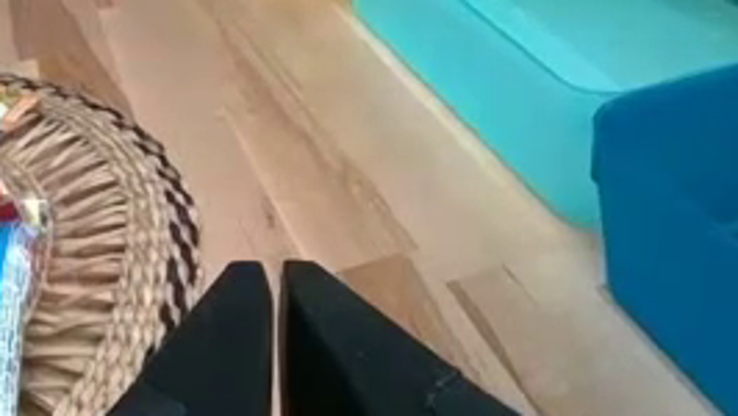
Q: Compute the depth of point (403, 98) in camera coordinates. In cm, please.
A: About 47.1 centimeters
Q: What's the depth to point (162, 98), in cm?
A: About 47.9 centimeters
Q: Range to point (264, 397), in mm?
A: About 72 millimeters
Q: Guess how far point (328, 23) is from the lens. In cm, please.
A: About 53.6 centimeters
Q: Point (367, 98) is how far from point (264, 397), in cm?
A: About 40.7 centimeters
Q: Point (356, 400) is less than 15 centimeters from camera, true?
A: Yes
